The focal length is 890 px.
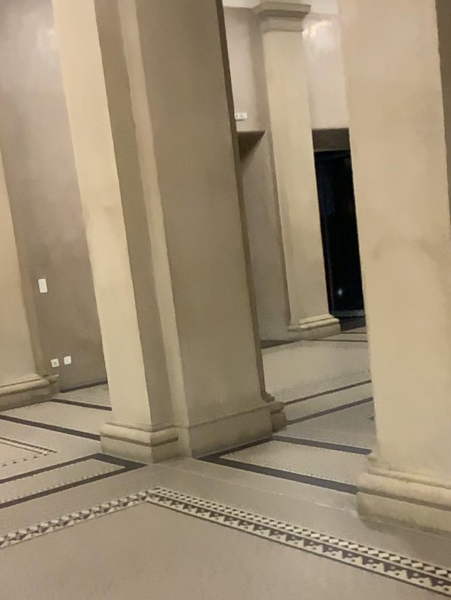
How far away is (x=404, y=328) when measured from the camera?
4.02 meters

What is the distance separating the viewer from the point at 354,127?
4087mm

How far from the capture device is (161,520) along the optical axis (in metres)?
4.46

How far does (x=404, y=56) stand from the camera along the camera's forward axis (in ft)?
12.6

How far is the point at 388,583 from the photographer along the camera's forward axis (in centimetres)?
336

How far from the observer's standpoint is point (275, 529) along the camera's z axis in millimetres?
4139

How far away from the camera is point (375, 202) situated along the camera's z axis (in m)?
4.05

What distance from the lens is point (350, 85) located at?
13.3 ft
